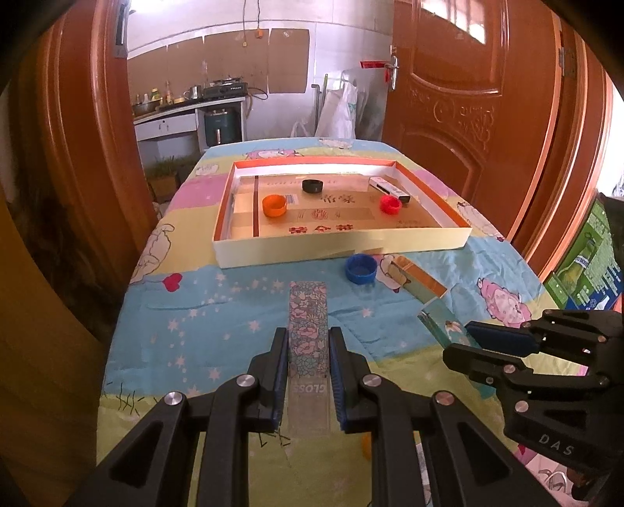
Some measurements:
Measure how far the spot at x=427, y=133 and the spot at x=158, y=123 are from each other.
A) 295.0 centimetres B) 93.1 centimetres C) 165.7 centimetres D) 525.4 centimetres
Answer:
C
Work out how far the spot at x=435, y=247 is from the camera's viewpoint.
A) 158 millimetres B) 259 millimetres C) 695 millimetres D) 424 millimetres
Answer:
B
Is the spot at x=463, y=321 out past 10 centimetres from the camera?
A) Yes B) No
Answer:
A
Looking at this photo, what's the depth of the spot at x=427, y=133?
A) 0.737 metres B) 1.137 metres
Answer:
A
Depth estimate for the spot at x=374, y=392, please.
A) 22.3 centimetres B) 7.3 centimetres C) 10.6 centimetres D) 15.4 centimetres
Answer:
B
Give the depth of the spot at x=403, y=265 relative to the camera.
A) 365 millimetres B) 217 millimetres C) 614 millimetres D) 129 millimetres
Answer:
B
